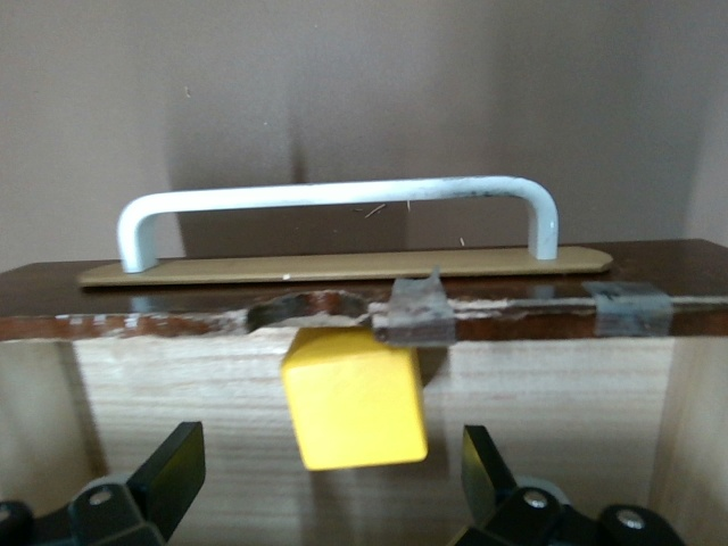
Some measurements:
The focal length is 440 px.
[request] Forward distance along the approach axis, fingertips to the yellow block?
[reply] 0.5 cm
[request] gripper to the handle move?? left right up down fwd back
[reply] Left: 8.0 cm; up: 7.5 cm; forward: 1.7 cm
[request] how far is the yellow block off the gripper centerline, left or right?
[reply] Right: 0.6 cm
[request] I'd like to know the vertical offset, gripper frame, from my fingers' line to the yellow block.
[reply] Up: 1.7 cm
